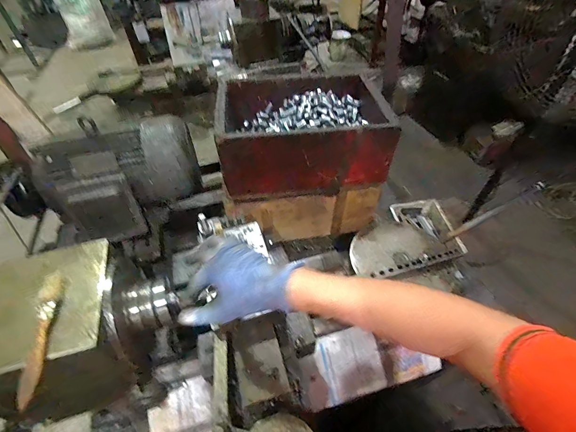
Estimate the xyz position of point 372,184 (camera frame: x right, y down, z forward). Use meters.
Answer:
(0.189, -0.071, 0.683)

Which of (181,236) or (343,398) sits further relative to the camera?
(181,236)

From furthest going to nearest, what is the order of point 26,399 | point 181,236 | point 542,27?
point 542,27 → point 181,236 → point 26,399

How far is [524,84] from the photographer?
1537 millimetres

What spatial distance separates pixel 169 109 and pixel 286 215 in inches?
38.29

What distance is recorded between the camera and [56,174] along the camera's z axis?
23.31 inches

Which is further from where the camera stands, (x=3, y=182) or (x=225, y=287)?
(x=3, y=182)

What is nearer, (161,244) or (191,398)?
(191,398)

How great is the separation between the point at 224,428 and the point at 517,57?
1985 millimetres

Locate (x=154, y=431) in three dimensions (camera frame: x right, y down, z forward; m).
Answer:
(-0.230, 0.371, 0.522)

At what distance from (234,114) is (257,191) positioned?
0.756 ft

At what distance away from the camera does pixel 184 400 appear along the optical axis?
1.755 ft

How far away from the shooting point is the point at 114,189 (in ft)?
1.877

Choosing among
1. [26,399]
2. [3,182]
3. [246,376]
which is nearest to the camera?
[26,399]

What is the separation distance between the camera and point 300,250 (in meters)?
0.774

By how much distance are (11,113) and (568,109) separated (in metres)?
2.126

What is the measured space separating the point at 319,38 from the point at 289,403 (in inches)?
51.80

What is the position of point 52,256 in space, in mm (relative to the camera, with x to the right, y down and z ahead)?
(-324, 56, 418)

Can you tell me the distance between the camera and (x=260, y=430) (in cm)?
38.4

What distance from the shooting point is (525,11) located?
1.390m

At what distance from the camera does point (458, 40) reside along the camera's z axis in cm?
186.7

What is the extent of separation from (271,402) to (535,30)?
183.7cm

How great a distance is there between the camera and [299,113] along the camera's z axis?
68.2 centimetres
